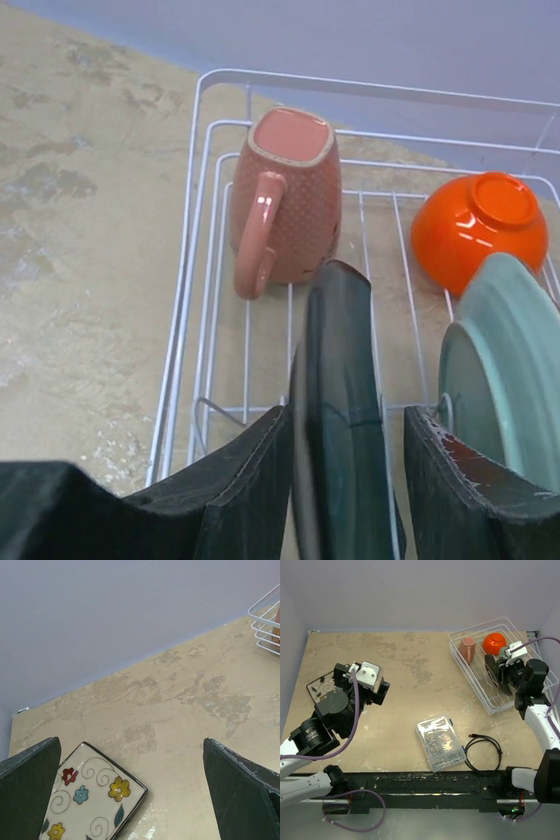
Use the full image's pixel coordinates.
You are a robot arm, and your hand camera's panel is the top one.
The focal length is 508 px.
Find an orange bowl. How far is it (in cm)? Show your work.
Position in the image: (477, 226)
Endpoints: (414, 250), (542, 213)
Size in the image = sqrt((542 - 414)^2 + (250 - 213)^2) = 133 px
Physical size: about 9.8 cm
Depth = focal length * physical size / size in the image = 508 * 9.8 / 133 = 37.4 cm
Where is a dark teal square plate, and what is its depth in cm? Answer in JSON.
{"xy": [342, 386], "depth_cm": 15.0}
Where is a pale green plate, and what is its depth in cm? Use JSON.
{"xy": [522, 386], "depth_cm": 17.6}
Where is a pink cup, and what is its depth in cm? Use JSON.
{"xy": [287, 192], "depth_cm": 30.0}
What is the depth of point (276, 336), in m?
0.371
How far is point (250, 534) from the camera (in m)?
0.077
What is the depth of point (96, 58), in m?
0.504
